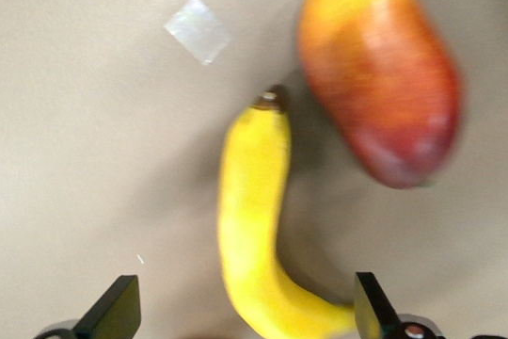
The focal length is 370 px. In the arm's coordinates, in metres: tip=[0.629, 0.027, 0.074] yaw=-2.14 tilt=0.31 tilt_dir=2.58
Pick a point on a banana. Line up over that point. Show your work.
Banana: pixel (251, 198)
Spot straight below the gripper: (252, 228)
Error right in the picture ≈ -0.001 m
Error up in the picture ≈ 0.020 m
Picture right, in the arm's axes = (cos(yaw), sin(yaw)) = (cos(-2.14), sin(-2.14)) = (-0.539, -0.842)
Picture up, in the arm's axes = (-sin(yaw), cos(yaw)) = (0.842, -0.539)
Move = error right × picture right + error up × picture up = -0.001 × (-0.539, -0.842) + 0.020 × (0.842, -0.539) = (0.017, -0.010) m
New position = tip + move = (0.629, 0.027) + (0.017, -0.010) = (0.646, 0.017) m
Distance to move = √(0.017² + (-0.010)²) = 0.01972 m
Lined up already (within 0.02 m)? 0.01972 < 0.02, so yes
